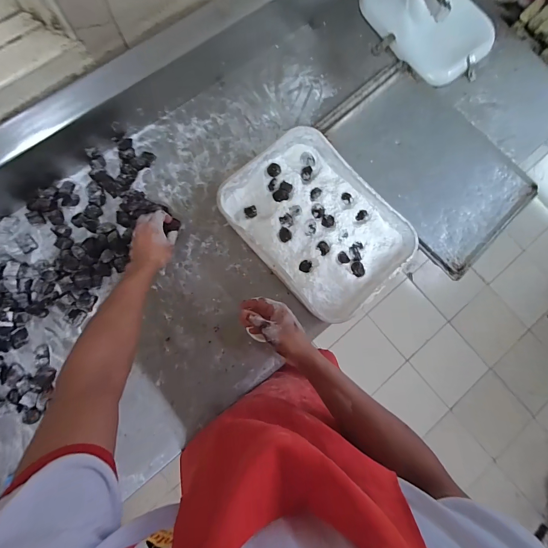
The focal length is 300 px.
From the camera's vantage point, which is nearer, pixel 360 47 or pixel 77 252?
pixel 77 252

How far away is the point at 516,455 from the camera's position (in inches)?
55.43

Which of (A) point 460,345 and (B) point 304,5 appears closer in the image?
(B) point 304,5

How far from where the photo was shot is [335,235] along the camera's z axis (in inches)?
26.86

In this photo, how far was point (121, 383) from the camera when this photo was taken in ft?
1.272

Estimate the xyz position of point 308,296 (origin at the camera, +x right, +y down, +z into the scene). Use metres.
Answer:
(0.077, 0.050, 0.663)

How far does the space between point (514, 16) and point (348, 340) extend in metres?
1.268

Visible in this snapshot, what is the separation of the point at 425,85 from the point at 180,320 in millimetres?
844

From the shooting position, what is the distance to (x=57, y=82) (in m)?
0.554

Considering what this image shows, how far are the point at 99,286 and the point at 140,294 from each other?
232 millimetres

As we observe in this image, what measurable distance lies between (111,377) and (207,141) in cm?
58.2

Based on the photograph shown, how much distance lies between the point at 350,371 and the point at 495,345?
76.1 centimetres

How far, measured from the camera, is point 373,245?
0.690m

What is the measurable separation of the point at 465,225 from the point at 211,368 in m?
0.674

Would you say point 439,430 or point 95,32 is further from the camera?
point 439,430

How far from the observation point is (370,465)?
13.57 inches

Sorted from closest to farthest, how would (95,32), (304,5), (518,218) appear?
(95,32) < (304,5) < (518,218)

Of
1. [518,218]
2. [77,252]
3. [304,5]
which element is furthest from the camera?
[518,218]

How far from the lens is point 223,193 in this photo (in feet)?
2.114

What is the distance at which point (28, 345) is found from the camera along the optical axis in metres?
0.641

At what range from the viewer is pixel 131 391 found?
0.630 meters

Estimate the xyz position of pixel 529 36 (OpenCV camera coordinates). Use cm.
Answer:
(74.4, -69.1, 87.5)

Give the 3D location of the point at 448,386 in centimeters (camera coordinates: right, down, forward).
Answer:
(84.8, 54.7, 146.1)
